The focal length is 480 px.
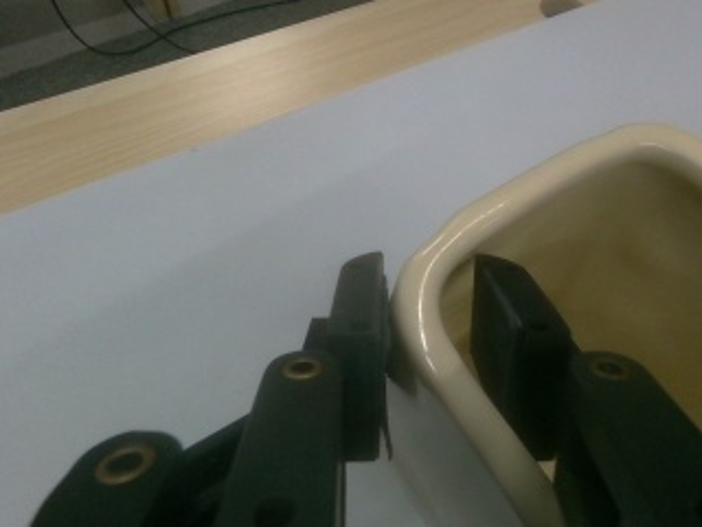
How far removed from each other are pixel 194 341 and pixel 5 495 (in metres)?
0.09

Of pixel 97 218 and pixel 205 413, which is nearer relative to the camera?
pixel 205 413

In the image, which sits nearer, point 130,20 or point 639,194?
point 639,194

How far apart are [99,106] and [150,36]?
116.9cm

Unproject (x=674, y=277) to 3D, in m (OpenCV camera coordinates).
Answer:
(0.068, 0.003, 0.095)

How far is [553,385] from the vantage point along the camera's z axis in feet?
0.23

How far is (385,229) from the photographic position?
260 millimetres

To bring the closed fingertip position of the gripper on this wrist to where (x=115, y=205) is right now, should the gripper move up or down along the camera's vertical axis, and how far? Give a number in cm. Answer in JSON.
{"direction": "up", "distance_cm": 3.8}

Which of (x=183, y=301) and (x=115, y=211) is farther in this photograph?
(x=115, y=211)

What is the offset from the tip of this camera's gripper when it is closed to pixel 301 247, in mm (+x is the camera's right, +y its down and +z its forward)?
(-43, -16, 139)

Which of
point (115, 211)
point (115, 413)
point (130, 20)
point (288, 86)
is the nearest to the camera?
point (115, 413)

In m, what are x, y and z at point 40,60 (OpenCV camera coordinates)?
(-0.766, -0.503, 1.228)

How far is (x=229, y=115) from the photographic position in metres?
0.32

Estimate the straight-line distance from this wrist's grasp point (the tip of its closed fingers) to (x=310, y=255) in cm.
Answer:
14.2

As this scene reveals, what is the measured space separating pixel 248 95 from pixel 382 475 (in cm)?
25.9

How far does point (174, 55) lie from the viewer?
1.28 metres

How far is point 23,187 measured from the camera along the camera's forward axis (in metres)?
0.28

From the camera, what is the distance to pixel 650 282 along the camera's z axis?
0.10 meters

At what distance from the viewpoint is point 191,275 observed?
239mm

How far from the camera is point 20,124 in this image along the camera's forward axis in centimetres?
30.3

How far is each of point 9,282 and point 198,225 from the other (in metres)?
0.09

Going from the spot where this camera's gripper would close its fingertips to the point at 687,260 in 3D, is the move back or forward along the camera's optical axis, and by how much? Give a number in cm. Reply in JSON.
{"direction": "back", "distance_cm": 2.3}

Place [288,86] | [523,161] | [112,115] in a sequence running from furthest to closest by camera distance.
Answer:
[288,86], [112,115], [523,161]

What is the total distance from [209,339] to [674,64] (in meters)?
0.40

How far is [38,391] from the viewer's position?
0.680 feet

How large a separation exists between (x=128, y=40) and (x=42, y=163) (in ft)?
3.92

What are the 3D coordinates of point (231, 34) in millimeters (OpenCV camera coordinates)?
(-329, -636, 1342)
